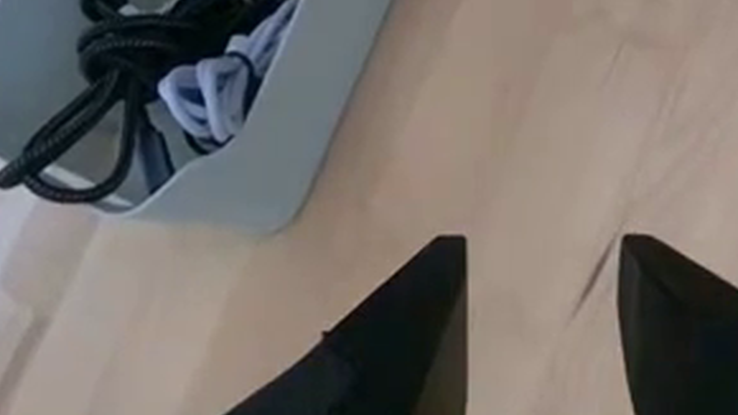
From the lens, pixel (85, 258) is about 42.1 cm away.
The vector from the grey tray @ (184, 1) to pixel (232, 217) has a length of 9.5 cm.
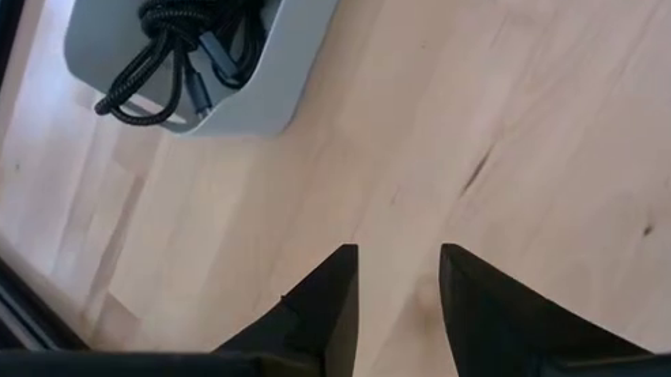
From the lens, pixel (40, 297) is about 43.6 cm away.
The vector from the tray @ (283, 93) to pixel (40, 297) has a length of 34.3 cm.
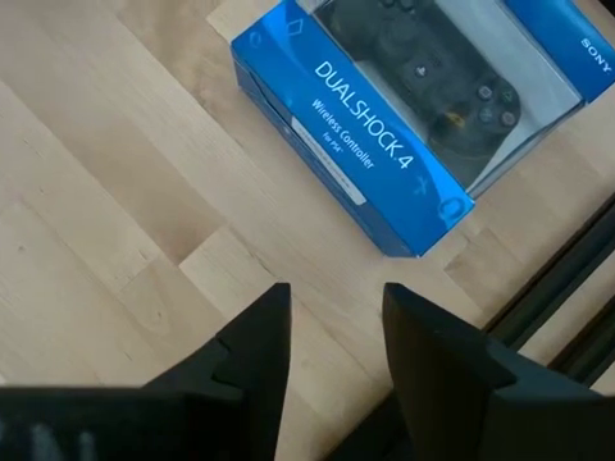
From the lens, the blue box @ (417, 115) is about 26.1 cm away.
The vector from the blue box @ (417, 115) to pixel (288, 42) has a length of 9.0 cm.
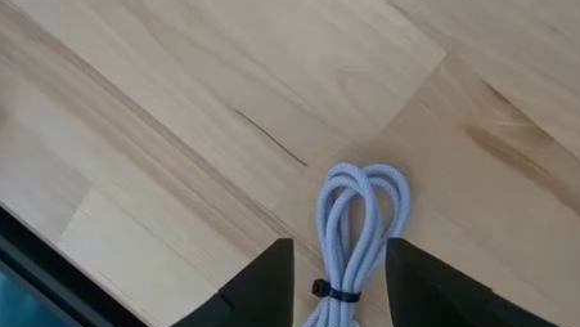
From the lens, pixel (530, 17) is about 14.5 cm away.
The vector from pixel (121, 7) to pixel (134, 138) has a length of 5.5 cm.
